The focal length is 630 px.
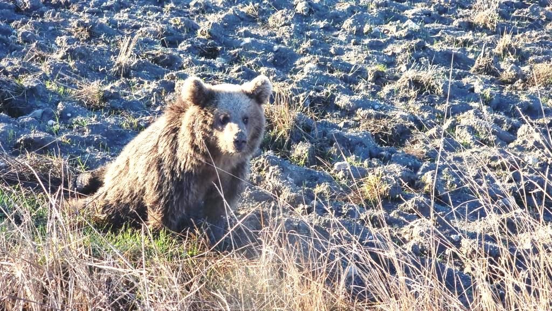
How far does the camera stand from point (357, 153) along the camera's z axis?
6.26 m

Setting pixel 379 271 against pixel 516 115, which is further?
pixel 516 115

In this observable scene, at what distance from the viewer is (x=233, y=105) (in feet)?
16.6

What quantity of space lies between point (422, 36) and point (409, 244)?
3.99m

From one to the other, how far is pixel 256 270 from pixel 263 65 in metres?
3.78

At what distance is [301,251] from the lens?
13.7 ft

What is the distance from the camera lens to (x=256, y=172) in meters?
5.97

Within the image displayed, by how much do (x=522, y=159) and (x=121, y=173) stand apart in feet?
12.3

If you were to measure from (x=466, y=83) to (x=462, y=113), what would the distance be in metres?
0.57

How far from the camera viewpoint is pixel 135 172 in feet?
17.0

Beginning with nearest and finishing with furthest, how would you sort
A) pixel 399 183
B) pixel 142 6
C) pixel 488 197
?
pixel 488 197 < pixel 399 183 < pixel 142 6

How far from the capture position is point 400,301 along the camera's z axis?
367cm

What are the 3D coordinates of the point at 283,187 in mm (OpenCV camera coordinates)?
(65, 282, 5660)

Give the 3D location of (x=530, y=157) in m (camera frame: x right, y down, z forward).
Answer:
(2.45, 0.02, 6.10)

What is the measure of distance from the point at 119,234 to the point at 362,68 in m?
3.77

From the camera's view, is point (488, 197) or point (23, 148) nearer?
point (488, 197)

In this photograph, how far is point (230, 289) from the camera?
14.0 feet

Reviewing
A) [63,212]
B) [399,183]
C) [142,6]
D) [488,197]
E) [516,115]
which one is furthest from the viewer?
[142,6]

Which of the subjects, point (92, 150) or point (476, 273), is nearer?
point (476, 273)

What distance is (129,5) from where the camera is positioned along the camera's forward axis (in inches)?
341

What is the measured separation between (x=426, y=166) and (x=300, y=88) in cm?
180

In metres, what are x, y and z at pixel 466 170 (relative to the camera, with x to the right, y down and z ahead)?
(1.83, 0.14, 6.09)

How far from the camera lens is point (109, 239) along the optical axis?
4734 mm
